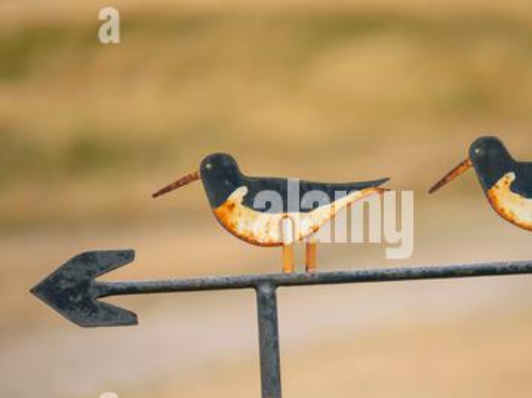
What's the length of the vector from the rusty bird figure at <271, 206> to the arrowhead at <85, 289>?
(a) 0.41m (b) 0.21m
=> (b) 0.21m
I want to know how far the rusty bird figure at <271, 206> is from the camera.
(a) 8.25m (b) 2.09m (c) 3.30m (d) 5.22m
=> (b) 2.09m
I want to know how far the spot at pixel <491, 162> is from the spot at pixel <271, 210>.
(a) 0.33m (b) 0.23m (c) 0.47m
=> (b) 0.23m
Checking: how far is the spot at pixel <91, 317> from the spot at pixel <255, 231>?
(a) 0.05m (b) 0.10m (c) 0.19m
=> (c) 0.19m
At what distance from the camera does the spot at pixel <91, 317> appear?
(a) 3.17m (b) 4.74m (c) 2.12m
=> (c) 2.12m
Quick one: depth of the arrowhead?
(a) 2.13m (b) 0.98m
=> (a) 2.13m
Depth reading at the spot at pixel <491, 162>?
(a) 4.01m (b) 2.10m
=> (b) 2.10m
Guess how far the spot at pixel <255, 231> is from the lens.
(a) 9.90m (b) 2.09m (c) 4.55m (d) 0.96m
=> (b) 2.09m
